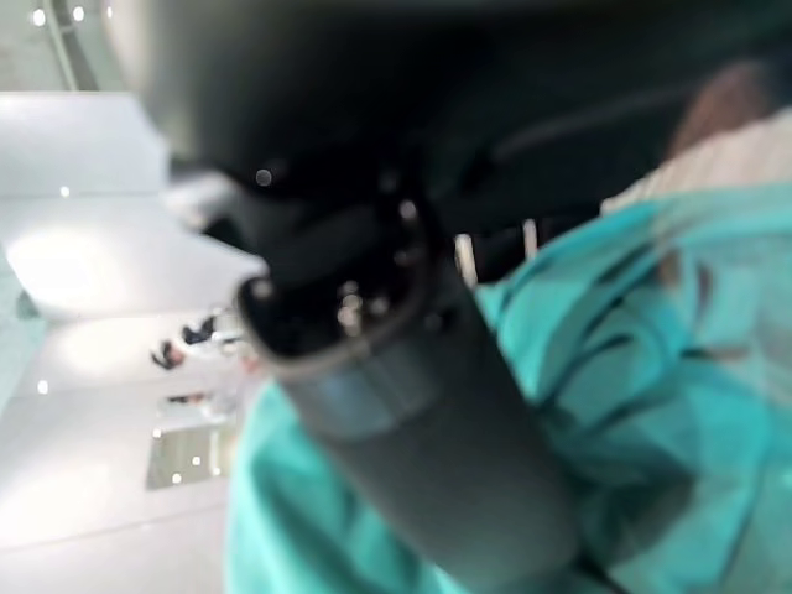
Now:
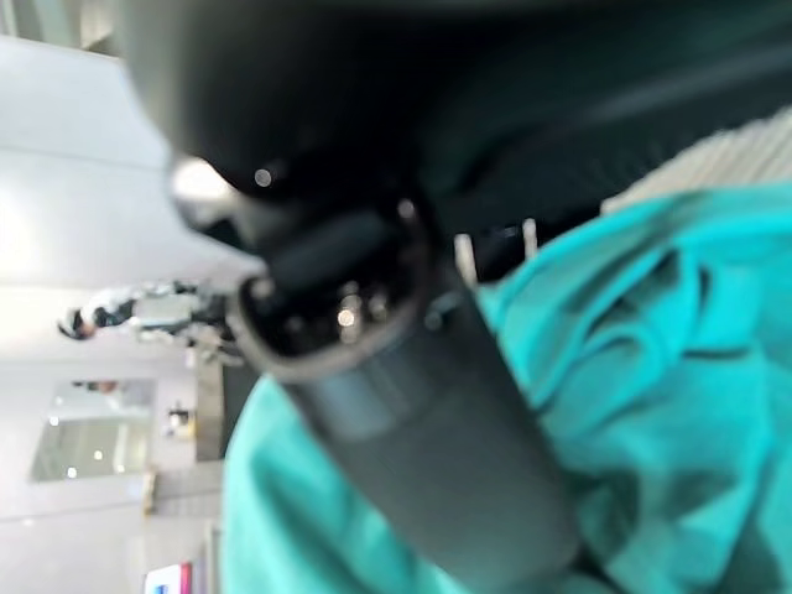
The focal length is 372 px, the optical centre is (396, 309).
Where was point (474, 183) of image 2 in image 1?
on the gripper
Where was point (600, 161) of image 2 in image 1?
on the gripper
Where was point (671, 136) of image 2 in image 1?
on the gripper
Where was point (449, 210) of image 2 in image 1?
on the gripper
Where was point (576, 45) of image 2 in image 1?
on the gripper
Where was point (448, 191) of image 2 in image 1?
on the gripper
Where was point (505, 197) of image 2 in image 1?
on the gripper
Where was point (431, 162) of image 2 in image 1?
on the gripper
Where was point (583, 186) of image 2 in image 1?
on the gripper
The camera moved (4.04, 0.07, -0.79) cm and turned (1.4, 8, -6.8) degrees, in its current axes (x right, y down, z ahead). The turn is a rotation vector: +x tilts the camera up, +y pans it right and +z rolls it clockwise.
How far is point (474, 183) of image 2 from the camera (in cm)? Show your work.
Same point in image 1: it moves with the camera, so can't triangulate
Depth ≈ 6.7 cm
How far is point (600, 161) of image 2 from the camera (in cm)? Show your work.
Same point in image 1: it moves with the camera, so can't triangulate
Depth ≈ 6.6 cm
